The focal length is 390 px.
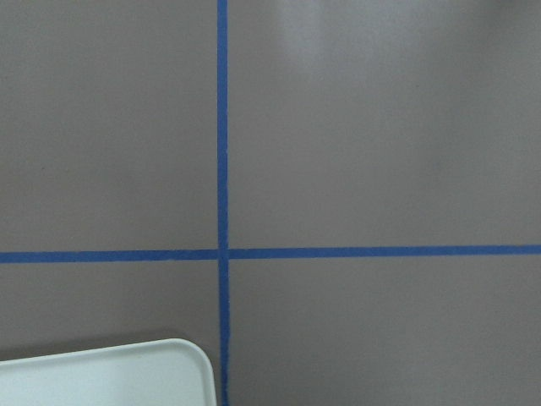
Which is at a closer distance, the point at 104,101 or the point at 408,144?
the point at 104,101

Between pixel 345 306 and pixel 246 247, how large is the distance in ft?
0.370

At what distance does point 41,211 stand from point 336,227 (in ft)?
0.908

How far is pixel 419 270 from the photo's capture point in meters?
0.396

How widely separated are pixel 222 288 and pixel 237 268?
2.3 centimetres

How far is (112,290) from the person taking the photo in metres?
0.360

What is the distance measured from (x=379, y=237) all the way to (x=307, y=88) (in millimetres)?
167

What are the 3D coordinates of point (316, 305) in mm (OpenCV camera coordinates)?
(44, 97, 381)

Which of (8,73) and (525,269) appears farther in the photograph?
(525,269)

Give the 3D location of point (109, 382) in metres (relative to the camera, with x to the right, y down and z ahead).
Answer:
(-0.144, 0.159, 0.351)

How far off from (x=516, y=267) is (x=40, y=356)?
468 millimetres

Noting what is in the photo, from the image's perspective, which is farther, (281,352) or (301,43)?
(301,43)

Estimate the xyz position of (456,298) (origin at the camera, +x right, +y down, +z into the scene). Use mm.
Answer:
(187, 94, 398)

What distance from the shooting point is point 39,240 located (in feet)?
1.169

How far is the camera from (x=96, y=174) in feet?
1.204

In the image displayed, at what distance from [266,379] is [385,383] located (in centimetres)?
11.7

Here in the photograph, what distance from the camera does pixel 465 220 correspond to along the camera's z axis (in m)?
0.407

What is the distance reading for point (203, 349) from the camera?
0.365 metres

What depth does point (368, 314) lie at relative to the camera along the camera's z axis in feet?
1.266

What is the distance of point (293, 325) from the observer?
0.376 meters

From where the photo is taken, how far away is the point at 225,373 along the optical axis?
365mm
